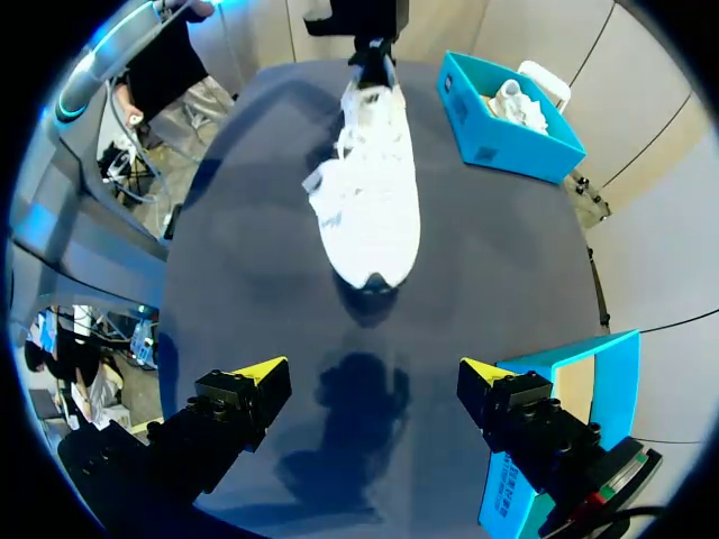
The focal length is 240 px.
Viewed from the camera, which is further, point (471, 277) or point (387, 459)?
point (471, 277)

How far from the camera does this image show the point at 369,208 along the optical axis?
19.7 cm

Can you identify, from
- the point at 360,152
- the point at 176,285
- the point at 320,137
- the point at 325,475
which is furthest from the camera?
the point at 320,137

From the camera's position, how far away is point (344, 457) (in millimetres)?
290

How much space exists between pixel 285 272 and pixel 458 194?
1.151ft

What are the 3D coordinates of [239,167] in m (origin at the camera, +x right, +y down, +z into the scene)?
(-0.303, -0.243, 0.427)

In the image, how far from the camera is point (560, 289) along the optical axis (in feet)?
1.256

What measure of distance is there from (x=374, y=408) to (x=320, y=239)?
0.930 feet

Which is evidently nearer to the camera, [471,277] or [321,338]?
[321,338]

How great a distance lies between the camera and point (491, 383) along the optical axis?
0.087 metres

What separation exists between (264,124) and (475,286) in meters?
0.622

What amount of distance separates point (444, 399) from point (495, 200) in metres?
0.393

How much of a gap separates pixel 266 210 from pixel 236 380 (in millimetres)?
389

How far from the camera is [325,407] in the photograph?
314 millimetres

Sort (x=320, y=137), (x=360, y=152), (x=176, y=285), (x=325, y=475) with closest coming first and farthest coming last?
(x=360, y=152) → (x=325, y=475) → (x=176, y=285) → (x=320, y=137)

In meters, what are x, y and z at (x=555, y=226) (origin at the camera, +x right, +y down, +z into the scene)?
(0.420, -0.116, 0.425)

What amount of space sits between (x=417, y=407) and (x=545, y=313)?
298mm

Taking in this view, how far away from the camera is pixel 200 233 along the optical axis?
381 mm

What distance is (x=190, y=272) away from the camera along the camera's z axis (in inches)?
14.10

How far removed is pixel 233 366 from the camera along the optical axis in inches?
12.57

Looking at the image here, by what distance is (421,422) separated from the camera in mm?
312

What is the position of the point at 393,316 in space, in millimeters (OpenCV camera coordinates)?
(28, 61, 357)

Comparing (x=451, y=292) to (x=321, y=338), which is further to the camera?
(x=451, y=292)
